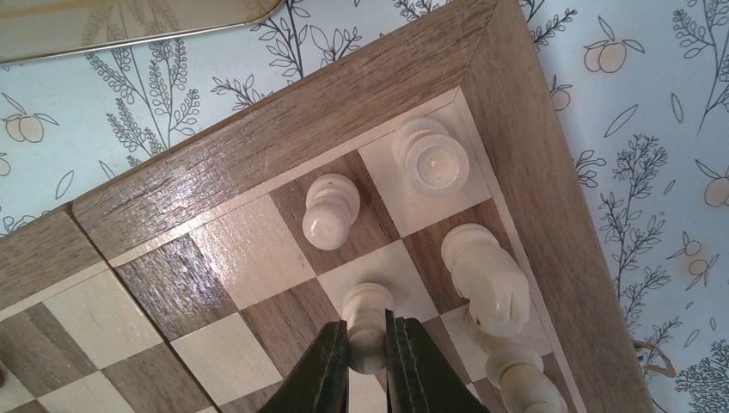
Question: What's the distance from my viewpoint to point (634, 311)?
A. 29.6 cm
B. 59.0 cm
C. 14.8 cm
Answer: C

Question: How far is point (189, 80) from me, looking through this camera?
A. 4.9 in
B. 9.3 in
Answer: A

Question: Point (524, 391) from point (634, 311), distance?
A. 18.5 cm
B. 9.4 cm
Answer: B

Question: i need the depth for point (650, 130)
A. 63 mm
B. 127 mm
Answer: B

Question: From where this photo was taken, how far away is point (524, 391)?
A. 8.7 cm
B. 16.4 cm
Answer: A

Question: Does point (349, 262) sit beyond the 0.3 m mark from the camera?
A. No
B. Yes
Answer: A

